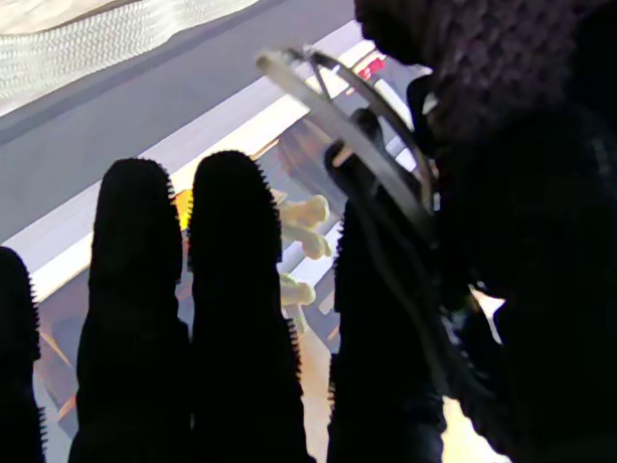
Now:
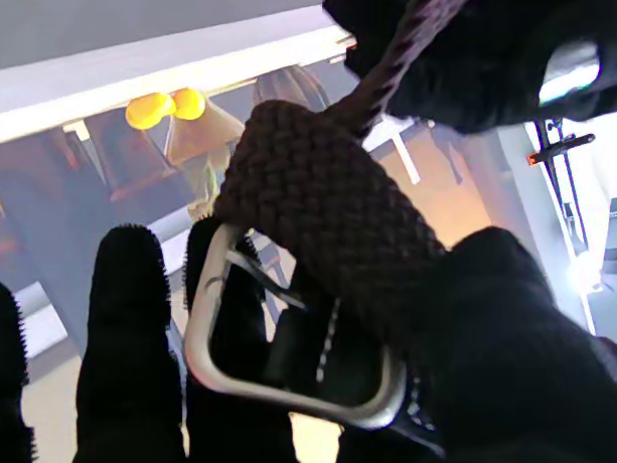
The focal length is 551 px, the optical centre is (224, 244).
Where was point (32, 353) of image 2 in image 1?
out of view
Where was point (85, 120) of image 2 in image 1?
hidden
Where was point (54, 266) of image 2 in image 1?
hidden
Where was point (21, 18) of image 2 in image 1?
[39, 164]
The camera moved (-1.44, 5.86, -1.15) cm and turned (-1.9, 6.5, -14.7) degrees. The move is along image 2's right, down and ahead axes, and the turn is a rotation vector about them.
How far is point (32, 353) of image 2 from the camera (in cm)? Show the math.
Match in image 1: out of view, so can't triangulate
Depth ≈ 39.3 cm
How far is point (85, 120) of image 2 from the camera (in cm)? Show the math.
Match in image 1: hidden, so can't triangulate
Depth ≈ 45.4 cm
